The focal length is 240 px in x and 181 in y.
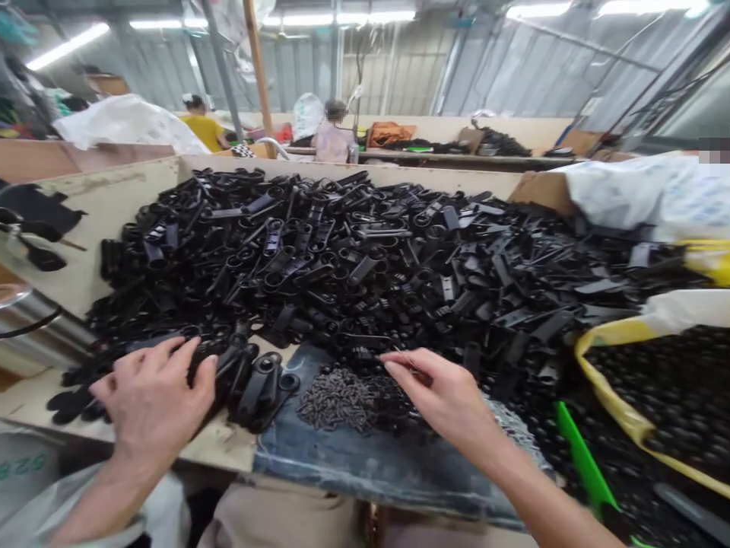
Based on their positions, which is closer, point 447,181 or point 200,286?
point 200,286

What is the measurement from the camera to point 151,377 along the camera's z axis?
0.220m

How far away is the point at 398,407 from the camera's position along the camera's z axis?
342mm

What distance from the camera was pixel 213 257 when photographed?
41.8 cm

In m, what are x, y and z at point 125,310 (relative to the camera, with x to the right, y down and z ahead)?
(-0.427, 0.086, 0.369)

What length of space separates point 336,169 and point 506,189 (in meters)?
0.363

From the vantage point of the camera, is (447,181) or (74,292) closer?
(74,292)

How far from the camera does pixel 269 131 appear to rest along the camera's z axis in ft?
2.838

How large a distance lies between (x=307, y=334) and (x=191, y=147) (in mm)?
752

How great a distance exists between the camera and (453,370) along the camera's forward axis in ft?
0.893

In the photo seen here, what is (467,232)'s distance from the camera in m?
0.476

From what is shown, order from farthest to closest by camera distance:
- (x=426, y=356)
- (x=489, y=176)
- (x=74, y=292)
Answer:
(x=489, y=176)
(x=74, y=292)
(x=426, y=356)

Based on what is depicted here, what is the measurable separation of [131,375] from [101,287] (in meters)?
0.328

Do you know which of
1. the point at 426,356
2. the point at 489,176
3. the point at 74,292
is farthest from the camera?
the point at 489,176

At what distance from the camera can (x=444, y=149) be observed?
2.411m

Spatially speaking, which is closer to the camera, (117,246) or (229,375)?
(229,375)

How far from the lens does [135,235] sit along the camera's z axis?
394mm

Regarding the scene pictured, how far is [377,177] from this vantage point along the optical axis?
52.3 centimetres

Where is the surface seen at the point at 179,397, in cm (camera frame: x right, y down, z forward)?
(-18.9, 16.5, 21.8)

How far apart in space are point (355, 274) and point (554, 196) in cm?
48.3

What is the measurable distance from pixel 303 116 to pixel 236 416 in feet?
9.852

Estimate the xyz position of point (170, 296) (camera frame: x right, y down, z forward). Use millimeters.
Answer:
(-376, 57, 412)

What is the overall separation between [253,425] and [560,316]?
0.456m
